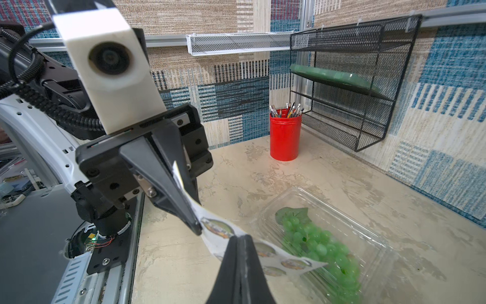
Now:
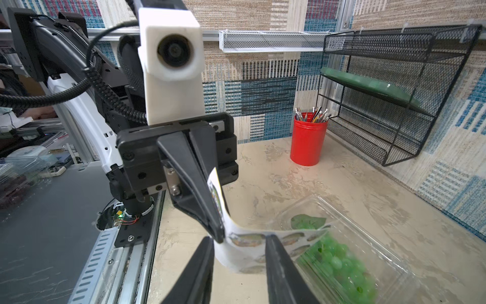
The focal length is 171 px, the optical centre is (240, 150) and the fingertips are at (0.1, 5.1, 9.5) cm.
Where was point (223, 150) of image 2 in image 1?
[192, 142]
